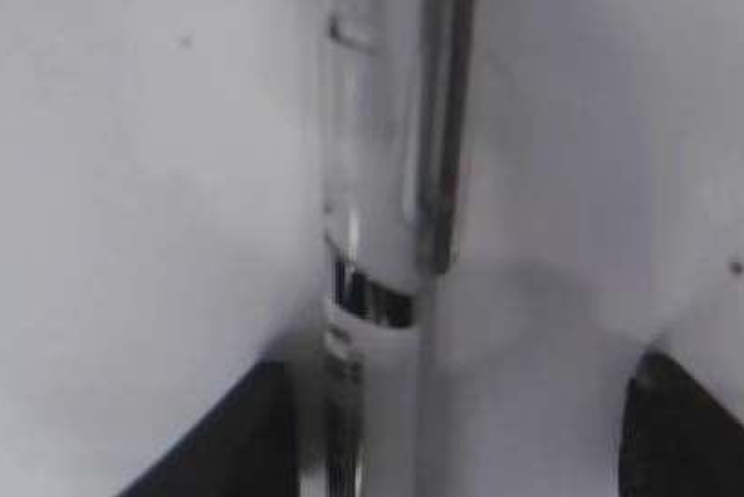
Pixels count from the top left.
Input: What distance separates the pen near (378, 254) from the camera? (Unit: centimeters)
Output: Roughly 10 cm
Input: Point the gripper at the pen near (378, 254): going by the camera picture, up or down?
Output: Up
